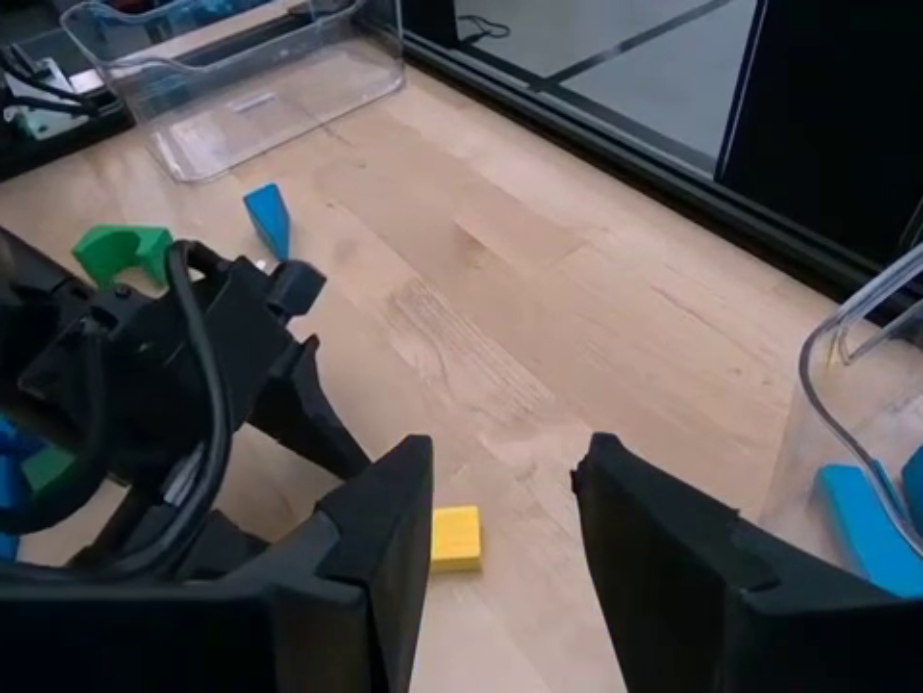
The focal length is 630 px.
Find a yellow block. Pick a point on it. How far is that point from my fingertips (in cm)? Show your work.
Where the fingertips would meet: pixel (515, 455), depth ≈ 10.9 cm
Yellow block: pixel (456, 520), depth ≈ 27.2 cm
Ahead = object depth - fingertip depth = 27.2 - 10.9 = 16.3 cm
Right of the fingertips ≈ -1.0 cm
Down from the fingertips ≈ 5.6 cm
Distance = sqrt(ahead^2 + right^2 + down^2) = sqrt(16.3^2 + (-1.0)^2 + 5.6^2) = 17.3 cm
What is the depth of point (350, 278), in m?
0.405
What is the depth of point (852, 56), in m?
1.204
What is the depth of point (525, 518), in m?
0.282
